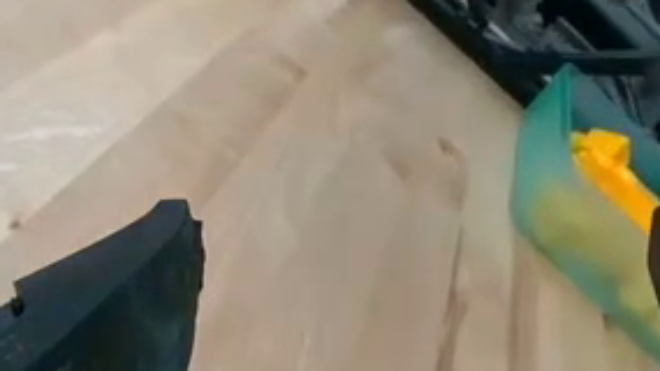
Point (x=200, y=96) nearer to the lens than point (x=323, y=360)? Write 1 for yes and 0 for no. 0
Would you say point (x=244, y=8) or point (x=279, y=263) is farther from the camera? Point (x=244, y=8)
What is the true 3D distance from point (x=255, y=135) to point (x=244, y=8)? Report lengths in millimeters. 129 mm
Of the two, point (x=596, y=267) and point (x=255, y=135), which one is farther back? Point (x=596, y=267)
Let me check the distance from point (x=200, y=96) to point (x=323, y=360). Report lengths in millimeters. 154 mm
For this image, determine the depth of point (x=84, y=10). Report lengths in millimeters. 379 mm
